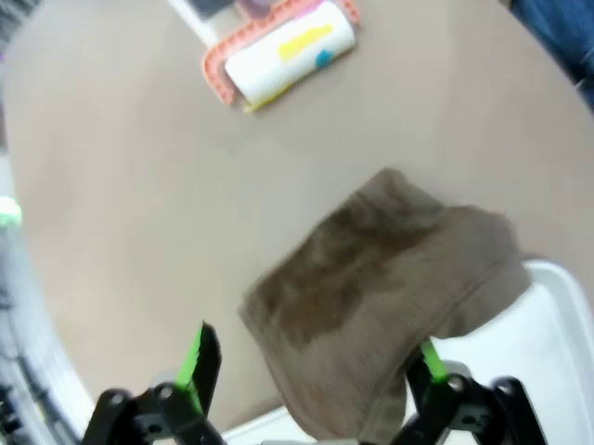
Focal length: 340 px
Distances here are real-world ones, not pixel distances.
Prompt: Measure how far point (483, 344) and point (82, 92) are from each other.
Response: 42.4 cm

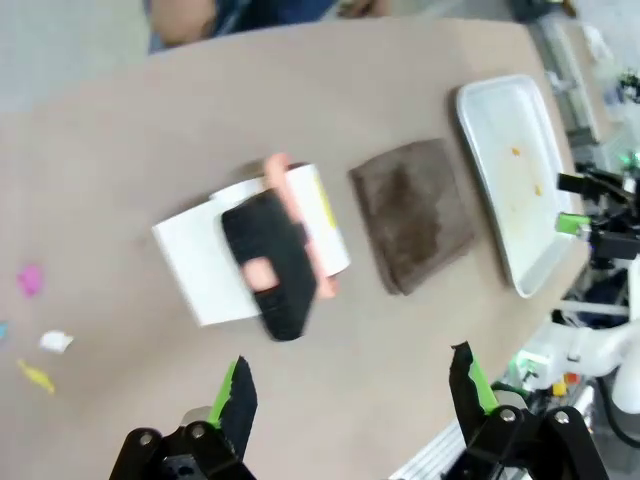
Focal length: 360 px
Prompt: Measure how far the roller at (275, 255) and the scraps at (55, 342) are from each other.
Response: 23.1 cm

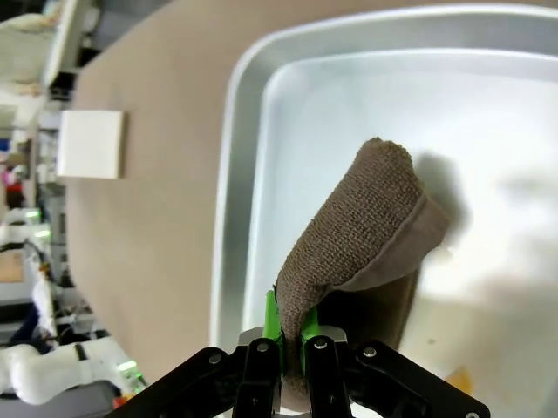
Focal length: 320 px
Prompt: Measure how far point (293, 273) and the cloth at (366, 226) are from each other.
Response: 3.2 cm

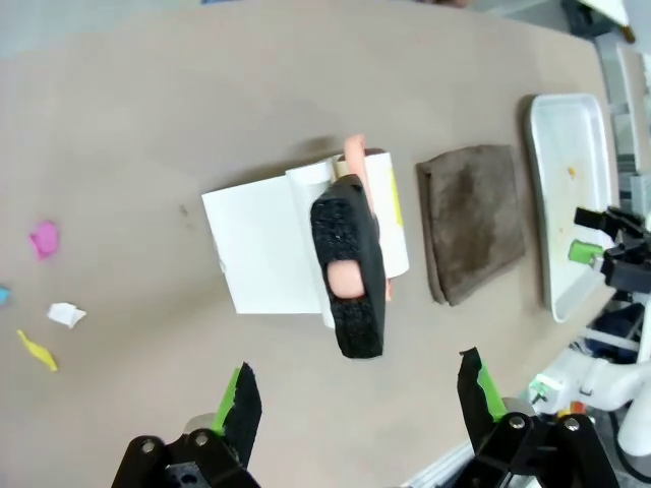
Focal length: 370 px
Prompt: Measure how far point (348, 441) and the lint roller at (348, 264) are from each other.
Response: 29.5 cm

